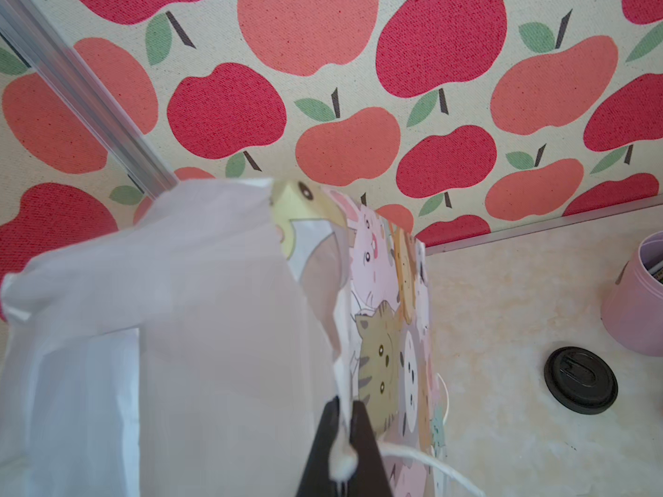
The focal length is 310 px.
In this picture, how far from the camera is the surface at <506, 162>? ~55.0 cm
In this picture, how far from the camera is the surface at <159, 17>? ~39.8 cm
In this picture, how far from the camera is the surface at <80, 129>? ~44.9 cm
